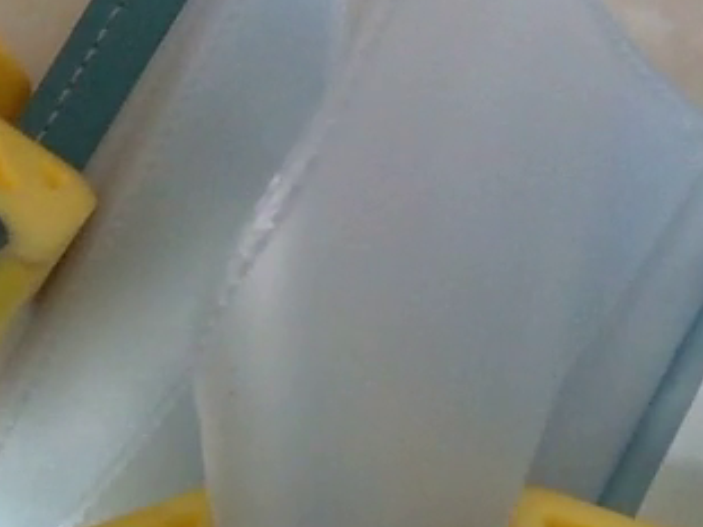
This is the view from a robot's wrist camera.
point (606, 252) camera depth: 0.10 m
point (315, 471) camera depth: 0.08 m
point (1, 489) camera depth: 0.11 m
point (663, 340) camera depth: 0.10 m
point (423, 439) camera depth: 0.08 m
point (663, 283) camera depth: 0.10 m
